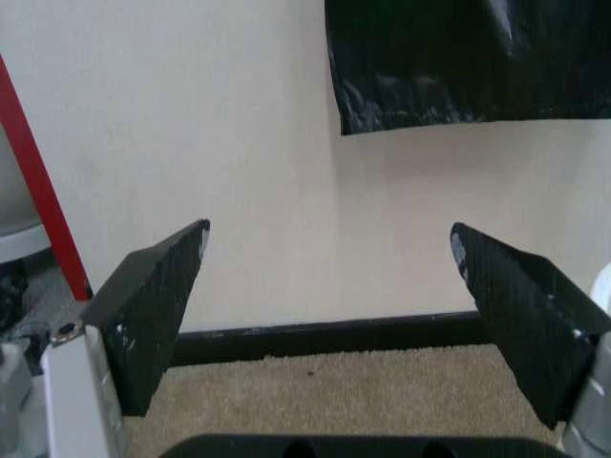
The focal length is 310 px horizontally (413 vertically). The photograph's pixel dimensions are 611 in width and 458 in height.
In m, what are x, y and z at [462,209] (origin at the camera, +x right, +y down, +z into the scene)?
(0.225, -0.023, 0.438)

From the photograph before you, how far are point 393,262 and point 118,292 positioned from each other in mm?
433

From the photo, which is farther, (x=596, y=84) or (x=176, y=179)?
(x=176, y=179)

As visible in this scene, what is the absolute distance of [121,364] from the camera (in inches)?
2.87

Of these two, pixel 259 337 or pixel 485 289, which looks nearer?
pixel 485 289

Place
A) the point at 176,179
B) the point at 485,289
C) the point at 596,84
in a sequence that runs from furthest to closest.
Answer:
the point at 176,179 > the point at 596,84 > the point at 485,289

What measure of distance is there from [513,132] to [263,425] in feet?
1.511

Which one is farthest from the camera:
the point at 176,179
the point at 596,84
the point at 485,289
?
the point at 176,179

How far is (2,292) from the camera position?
0.632 m

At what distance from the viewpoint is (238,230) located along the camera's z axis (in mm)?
443

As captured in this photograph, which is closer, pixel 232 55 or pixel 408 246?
pixel 232 55

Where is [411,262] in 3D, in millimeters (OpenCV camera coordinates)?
(164, 37, 471)

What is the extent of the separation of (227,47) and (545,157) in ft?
1.387

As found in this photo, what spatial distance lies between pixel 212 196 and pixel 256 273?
0.367ft

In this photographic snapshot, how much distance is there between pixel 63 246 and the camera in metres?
0.595

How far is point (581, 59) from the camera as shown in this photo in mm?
297

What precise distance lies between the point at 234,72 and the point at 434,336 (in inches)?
17.40

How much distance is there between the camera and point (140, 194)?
0.418 metres

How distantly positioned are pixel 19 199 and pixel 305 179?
0.656 metres

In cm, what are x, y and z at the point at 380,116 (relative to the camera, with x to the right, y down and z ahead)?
(8.0, -9.0, 32.5)

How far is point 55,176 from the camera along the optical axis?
0.406 metres

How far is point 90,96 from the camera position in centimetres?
36.8

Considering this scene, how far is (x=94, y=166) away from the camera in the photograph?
0.402 m
